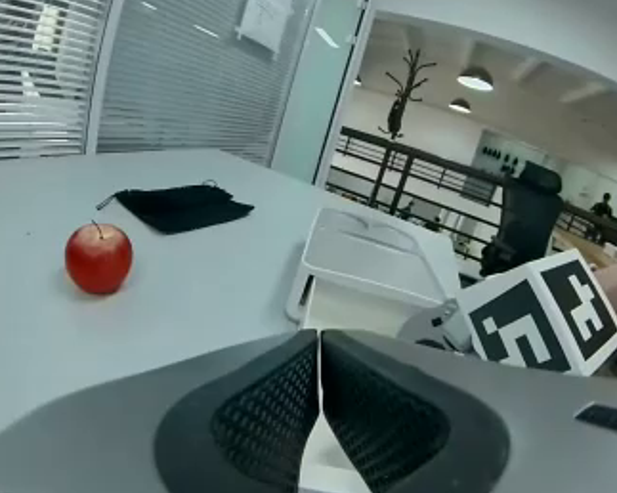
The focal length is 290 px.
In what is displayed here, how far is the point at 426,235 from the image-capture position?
855 millimetres

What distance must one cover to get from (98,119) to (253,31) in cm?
74.4

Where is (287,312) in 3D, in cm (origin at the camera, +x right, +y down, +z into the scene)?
(-2.7, 8.5, 37.1)

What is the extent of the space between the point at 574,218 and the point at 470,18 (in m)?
2.035

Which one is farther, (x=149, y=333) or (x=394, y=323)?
(x=394, y=323)

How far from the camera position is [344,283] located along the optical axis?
0.345m

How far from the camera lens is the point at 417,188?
309.1cm

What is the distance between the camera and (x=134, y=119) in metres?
0.754

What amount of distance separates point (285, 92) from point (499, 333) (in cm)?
160.3

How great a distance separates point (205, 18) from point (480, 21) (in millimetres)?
2316

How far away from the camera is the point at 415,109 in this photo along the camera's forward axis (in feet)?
11.746

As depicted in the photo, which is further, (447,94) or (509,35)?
(447,94)

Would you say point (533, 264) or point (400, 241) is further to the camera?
point (400, 241)

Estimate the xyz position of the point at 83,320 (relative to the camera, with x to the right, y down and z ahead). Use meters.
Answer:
(-0.235, 0.086, 0.263)

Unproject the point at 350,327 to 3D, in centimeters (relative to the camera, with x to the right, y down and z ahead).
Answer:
(5.3, 10.5, 36.9)

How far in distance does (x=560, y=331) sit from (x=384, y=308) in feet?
0.819

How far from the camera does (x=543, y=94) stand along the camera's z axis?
113.38 inches

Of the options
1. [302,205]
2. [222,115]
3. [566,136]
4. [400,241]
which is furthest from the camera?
[566,136]

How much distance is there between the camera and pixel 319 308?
372mm

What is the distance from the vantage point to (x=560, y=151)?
302.2cm

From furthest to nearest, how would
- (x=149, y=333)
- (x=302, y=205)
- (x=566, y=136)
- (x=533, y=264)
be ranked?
(x=566, y=136) > (x=302, y=205) > (x=149, y=333) > (x=533, y=264)

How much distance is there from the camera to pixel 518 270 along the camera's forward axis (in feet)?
0.451

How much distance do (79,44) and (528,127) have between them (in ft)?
14.949
